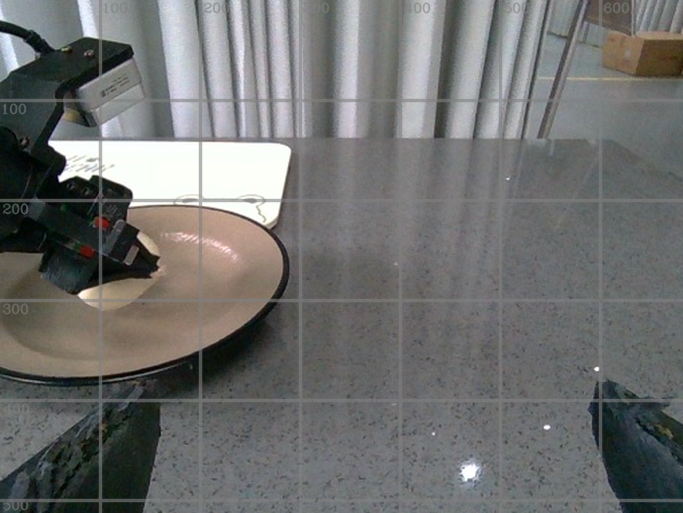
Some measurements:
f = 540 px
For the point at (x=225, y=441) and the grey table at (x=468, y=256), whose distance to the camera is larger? grey table at (x=468, y=256)
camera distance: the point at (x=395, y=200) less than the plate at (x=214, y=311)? no
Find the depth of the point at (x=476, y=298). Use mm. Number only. 434
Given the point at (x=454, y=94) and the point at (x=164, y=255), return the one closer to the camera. point at (x=164, y=255)
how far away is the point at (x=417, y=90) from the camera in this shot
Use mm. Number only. 790
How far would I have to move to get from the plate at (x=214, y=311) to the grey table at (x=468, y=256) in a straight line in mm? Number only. 245
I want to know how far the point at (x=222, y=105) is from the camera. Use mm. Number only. 782
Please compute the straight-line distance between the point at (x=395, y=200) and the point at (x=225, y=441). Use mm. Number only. 388
